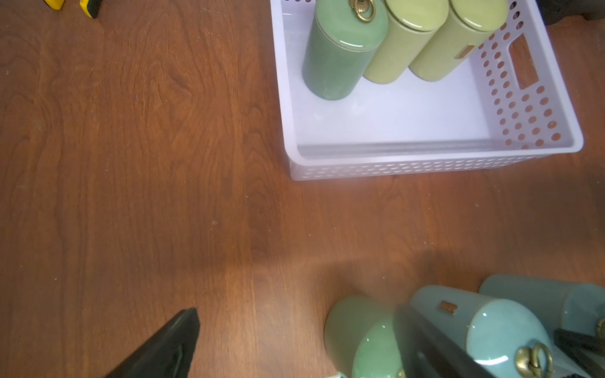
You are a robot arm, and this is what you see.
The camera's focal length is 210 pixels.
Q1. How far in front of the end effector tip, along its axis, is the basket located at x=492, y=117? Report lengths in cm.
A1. 27.7

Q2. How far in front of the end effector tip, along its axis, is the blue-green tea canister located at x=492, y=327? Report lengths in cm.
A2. 4.8

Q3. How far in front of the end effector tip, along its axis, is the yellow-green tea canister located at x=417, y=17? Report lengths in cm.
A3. 21.9

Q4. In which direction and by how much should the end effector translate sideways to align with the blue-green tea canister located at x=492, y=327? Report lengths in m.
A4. right by 0.163

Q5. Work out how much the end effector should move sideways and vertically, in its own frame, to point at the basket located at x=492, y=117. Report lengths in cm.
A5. right by 29.9 / up by 3.9

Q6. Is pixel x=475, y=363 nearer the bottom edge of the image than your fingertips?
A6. yes

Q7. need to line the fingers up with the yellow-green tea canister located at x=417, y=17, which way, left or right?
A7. right

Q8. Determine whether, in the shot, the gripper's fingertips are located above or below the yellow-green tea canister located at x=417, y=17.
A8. below

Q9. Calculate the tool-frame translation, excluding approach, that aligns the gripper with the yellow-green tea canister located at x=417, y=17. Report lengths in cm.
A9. right by 12.7 / up by 14.3

